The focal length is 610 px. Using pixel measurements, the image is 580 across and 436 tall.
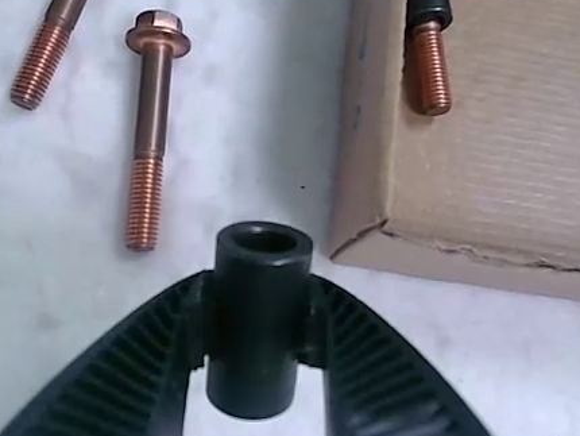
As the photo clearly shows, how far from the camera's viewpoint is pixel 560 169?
0.208 m

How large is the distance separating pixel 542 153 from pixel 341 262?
8.2cm

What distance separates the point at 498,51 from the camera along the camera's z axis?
0.710ft

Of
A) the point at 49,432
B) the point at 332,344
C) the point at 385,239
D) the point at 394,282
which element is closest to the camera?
the point at 49,432

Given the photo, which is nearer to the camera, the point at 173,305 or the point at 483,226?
the point at 173,305

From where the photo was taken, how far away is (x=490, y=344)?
0.626 ft

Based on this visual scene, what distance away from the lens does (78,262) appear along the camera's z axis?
0.591 feet

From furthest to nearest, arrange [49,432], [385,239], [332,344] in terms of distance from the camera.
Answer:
[385,239]
[332,344]
[49,432]

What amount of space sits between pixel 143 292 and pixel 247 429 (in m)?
0.050

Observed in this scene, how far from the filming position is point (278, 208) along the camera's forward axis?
0.193 m

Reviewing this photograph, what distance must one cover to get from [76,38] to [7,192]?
0.182 feet

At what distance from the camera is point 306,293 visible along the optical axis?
0.398 feet

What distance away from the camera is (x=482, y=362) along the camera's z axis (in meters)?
0.189

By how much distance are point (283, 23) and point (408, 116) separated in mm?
54

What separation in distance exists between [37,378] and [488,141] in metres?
0.159

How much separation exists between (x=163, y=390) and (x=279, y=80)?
0.132 m

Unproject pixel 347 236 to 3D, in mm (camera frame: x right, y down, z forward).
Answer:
(16, 5, 167)

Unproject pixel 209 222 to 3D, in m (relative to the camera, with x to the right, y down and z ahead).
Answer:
(-0.025, 0.001, 0.189)

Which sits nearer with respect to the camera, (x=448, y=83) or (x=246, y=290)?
(x=246, y=290)

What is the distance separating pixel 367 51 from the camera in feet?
0.581

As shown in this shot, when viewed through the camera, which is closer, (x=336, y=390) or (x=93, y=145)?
(x=336, y=390)

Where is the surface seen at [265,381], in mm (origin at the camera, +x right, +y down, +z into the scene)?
(-5, 33, 123)

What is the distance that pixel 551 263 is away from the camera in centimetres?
15.1
